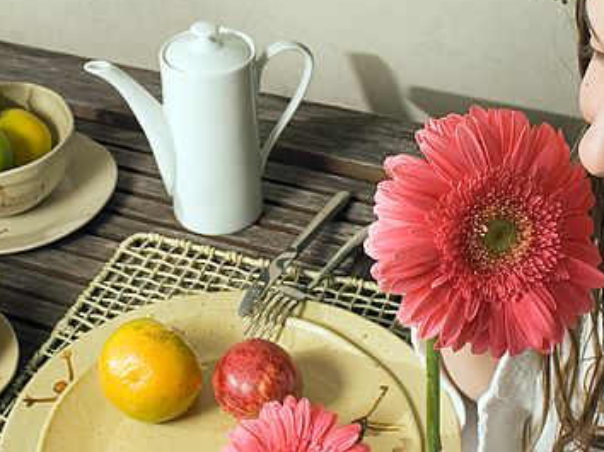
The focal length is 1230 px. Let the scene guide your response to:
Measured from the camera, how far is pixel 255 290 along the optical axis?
1.11 m

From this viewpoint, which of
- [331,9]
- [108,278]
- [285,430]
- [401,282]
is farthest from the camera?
[331,9]

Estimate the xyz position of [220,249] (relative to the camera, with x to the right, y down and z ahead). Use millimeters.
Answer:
(-80, 23, 1209)

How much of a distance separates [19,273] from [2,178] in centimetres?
10

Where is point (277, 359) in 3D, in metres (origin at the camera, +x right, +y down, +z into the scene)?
(-0.02, 0.11, 0.99)

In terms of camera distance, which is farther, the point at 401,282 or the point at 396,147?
the point at 396,147

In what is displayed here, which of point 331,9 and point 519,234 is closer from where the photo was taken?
point 519,234

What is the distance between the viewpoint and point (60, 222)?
124 centimetres

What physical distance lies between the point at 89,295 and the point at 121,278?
40mm

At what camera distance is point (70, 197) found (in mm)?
1276

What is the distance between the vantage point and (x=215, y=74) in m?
1.14

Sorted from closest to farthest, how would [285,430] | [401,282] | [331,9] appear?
[401,282], [285,430], [331,9]

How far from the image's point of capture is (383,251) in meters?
0.62

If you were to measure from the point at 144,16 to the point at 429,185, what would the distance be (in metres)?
1.28

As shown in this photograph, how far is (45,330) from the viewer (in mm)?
1113

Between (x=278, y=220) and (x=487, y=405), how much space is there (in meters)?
0.33

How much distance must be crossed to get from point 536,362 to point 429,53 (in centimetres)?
77

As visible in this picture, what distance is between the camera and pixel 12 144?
125cm

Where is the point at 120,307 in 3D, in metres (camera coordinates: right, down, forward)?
(-0.17, 0.08, 1.14)

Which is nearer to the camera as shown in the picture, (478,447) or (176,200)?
(478,447)

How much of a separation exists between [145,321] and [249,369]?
0.32ft

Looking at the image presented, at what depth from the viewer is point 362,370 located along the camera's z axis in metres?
1.04

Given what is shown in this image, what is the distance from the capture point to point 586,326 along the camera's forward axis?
108cm
